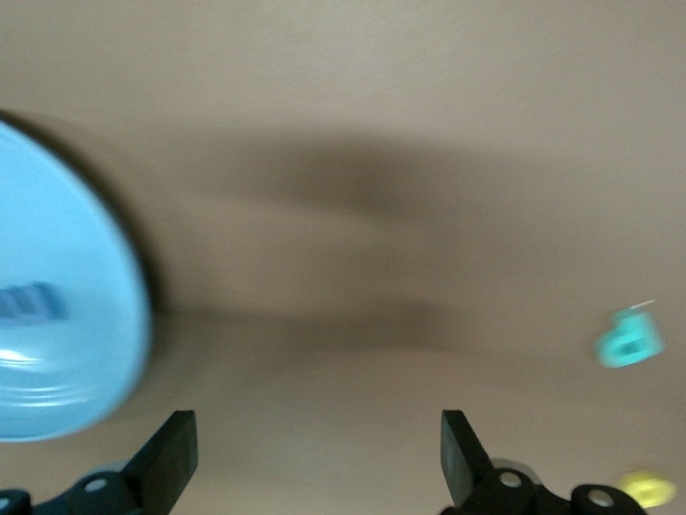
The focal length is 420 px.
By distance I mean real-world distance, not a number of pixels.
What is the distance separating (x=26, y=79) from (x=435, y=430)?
300 mm

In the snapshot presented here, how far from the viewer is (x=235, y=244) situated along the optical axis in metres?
0.227

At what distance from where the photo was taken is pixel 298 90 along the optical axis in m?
0.198

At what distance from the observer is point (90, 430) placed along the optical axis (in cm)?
27.8

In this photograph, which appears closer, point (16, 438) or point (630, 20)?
point (630, 20)

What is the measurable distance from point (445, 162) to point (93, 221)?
0.603 feet

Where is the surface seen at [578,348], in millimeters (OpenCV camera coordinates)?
(139, 51, 247)

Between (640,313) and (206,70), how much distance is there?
0.268 metres

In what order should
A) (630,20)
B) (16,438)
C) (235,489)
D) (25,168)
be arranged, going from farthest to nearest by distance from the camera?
(235,489) > (16,438) > (25,168) > (630,20)

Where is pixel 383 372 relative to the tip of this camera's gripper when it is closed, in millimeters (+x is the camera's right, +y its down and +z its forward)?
(33, 6, 92)

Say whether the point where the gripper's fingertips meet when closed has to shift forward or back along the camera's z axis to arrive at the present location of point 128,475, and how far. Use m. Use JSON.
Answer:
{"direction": "back", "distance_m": 0.052}

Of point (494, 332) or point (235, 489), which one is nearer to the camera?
point (494, 332)

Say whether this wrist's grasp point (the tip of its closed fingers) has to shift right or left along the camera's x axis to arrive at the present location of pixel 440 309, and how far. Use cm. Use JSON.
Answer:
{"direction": "right", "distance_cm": 6.4}

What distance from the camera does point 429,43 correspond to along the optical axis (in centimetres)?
18.9

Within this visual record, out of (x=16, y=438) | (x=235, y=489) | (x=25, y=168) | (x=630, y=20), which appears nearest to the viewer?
(x=630, y=20)

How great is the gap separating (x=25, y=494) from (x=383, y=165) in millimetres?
180

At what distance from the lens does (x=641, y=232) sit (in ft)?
0.720

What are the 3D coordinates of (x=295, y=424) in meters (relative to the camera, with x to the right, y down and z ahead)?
(-0.034, 0.106, 0.272)

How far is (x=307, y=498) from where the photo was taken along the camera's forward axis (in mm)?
296

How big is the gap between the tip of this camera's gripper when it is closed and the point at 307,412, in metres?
0.111

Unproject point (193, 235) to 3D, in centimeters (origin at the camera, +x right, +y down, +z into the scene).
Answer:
(-8.3, -1.5, 22.6)

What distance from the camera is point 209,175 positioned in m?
0.214

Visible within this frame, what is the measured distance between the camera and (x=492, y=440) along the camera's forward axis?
0.898 feet

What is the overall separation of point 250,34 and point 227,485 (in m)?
0.286

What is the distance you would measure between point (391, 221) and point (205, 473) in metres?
0.221

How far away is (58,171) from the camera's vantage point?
0.193m

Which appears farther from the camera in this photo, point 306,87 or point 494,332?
point 494,332
